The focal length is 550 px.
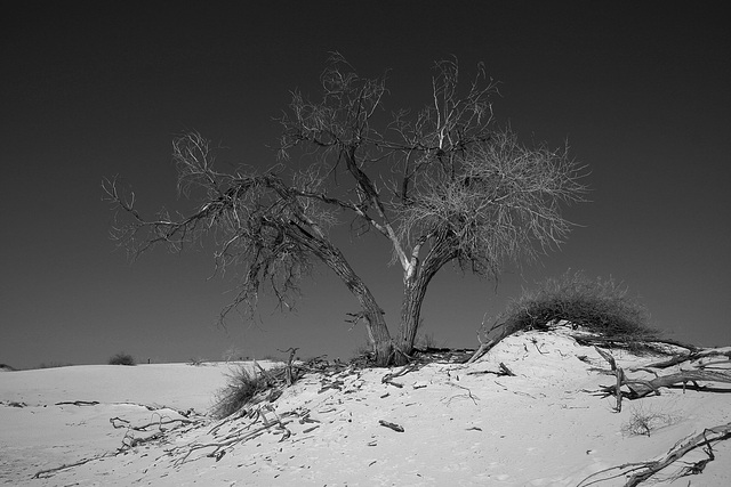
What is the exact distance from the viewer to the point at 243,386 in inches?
413

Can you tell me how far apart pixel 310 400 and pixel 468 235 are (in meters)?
4.08

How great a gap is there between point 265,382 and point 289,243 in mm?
2709

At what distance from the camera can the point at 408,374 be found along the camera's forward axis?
29.4ft

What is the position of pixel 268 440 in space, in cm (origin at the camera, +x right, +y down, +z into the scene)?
(-131, 268, 745)

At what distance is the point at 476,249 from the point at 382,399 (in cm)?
366

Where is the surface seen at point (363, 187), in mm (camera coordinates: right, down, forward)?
(-36, -1189, 11680)

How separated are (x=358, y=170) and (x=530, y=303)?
4.36 meters

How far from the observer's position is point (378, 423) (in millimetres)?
7105

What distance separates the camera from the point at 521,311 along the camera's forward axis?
10141 mm

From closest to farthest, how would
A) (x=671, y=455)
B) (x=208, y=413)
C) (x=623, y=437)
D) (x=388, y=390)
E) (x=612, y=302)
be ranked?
(x=671, y=455) → (x=623, y=437) → (x=388, y=390) → (x=612, y=302) → (x=208, y=413)

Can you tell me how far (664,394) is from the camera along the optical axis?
5715 millimetres

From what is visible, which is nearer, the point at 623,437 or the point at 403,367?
the point at 623,437

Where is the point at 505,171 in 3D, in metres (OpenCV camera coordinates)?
(2.60, -1.34, 10.21)

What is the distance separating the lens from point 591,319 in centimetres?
999

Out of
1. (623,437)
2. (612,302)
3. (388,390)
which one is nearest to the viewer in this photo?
(623,437)

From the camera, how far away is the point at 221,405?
10.7 m

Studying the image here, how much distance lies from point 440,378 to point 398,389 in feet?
2.29

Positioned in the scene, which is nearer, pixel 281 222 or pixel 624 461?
pixel 624 461

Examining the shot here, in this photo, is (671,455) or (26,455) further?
(26,455)

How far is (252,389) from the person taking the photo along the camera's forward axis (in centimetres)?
1040

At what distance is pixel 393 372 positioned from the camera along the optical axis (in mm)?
9219

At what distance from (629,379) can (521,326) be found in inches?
143
